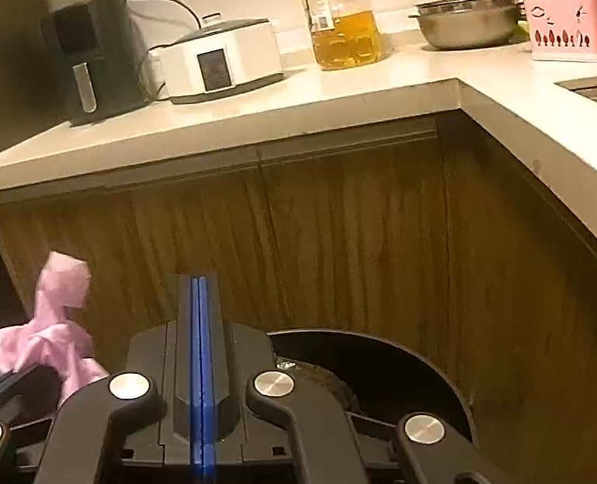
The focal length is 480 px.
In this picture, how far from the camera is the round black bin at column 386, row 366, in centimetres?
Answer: I'd say 31.6 centimetres.
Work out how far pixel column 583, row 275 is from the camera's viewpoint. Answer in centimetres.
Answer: Approximately 37.9 centimetres.
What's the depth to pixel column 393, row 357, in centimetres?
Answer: The depth is 31.1 centimetres.
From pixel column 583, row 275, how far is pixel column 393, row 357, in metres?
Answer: It comes to 0.210 metres.
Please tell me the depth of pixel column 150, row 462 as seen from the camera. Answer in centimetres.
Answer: The camera is 7.2 centimetres from pixel column 150, row 462.
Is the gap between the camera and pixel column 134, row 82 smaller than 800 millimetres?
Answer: no
